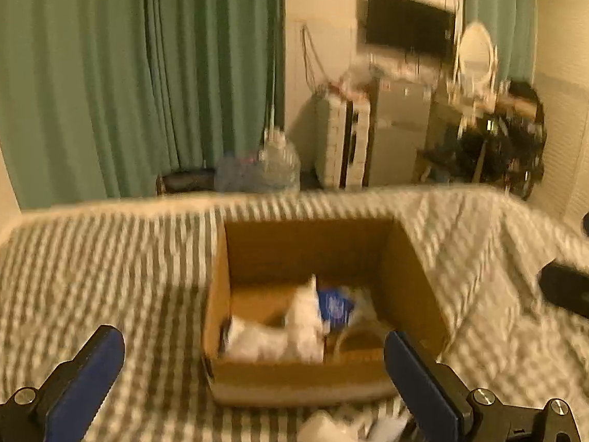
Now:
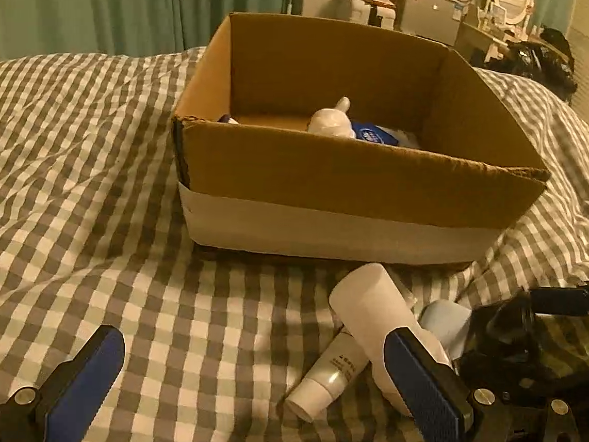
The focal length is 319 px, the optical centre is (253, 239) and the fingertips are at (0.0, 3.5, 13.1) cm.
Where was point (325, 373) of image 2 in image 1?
out of view
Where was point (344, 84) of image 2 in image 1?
[313, 257]
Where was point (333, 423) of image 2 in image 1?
out of view
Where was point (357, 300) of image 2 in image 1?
[315, 438]
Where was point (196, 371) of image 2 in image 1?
out of view
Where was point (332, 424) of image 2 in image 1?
out of view
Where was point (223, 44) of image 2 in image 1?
[221, 255]
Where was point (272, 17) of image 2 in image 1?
[254, 222]
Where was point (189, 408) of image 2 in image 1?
out of view
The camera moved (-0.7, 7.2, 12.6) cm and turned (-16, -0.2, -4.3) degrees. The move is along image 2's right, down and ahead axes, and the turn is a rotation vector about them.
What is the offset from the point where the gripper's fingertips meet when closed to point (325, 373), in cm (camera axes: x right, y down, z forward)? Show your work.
In image 1: out of view, so can't triangulate
Depth by eye ≈ 15.8 cm
Right of the camera ≈ 3.9 cm
Down from the camera ≈ 7.2 cm
From the fingertips = (right, down, depth) - fingertips = (3.9, 7.2, 15.8) - (0.0, 3.5, 13.1) = (3.9, 3.7, 2.7) cm
Would the fingertips close on that exact spot? no
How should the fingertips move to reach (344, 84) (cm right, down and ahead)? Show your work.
In image 1: (313, 257)
Lens distortion: too large to triangulate
Depth by eye ≈ 28.3 cm
Right of the camera ≈ 9.1 cm
Down from the camera ≈ -15.6 cm
From the fingertips = (right, down, depth) - fingertips = (9.1, -15.6, 28.3) - (0.0, 3.5, 13.1) = (9.1, -19.1, 15.2) cm
Would the fingertips close on that exact spot? no
